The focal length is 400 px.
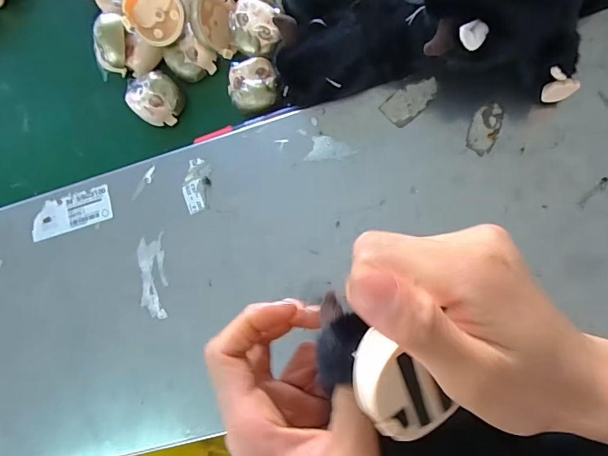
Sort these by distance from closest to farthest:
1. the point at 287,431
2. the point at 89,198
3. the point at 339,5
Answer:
1. the point at 287,431
2. the point at 339,5
3. the point at 89,198

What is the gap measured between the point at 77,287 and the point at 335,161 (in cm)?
25.7

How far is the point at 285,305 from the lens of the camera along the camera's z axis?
0.696ft

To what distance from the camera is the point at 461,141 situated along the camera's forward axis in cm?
30.6

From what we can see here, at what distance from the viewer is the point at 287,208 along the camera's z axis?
336mm

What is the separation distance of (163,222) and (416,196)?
21.5cm

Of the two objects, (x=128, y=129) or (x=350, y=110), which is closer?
(x=350, y=110)

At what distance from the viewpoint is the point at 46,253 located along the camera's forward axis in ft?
1.270

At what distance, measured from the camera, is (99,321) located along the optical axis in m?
0.367

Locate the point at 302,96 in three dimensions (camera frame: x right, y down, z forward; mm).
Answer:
(1, -111, 352)

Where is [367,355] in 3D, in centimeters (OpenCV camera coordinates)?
(2.9, 5.7, 17.2)

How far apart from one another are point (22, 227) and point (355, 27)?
33.8 cm

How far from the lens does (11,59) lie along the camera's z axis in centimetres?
46.2

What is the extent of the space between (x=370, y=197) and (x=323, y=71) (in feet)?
0.347

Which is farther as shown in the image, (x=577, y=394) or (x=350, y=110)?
(x=350, y=110)

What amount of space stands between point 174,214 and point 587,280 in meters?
0.332

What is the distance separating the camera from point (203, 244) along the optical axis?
1.137 ft

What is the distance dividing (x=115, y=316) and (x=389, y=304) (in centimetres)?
30.0

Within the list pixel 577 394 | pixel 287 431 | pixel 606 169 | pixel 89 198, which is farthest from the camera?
pixel 89 198

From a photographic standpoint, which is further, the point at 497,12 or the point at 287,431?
the point at 497,12

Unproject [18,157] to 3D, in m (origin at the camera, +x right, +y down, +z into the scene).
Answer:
(-0.279, -0.068, 0.437)

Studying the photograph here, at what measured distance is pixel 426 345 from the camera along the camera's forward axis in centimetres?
13.7

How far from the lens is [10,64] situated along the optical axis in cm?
46.0
